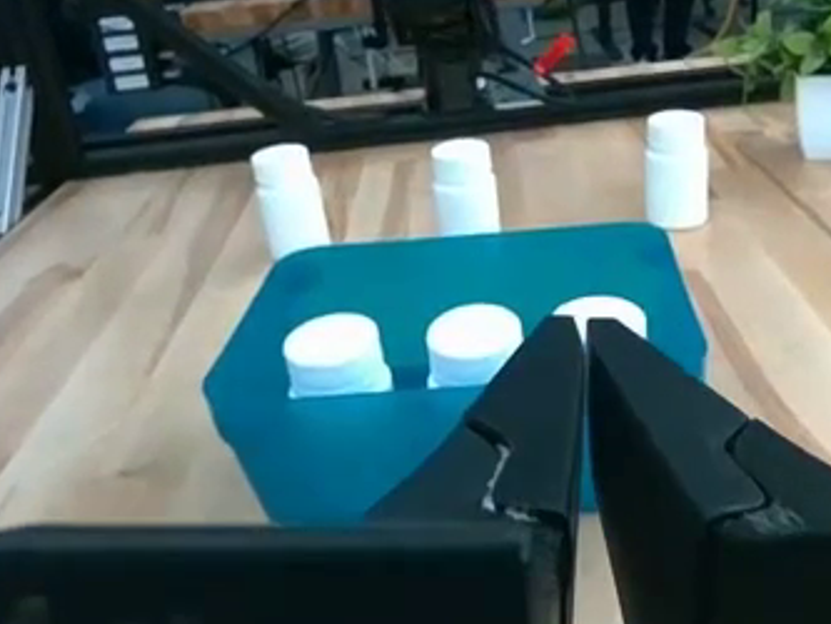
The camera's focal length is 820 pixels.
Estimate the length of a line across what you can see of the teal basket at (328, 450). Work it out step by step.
True size ≈ 20.3 cm
Edge pixels: (218, 430), (669, 247)
Size in the image = √((669 − 218)² + (430 − 247)²) = 487 px
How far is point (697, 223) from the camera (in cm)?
53.4
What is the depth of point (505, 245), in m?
0.392
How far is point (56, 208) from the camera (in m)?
0.674
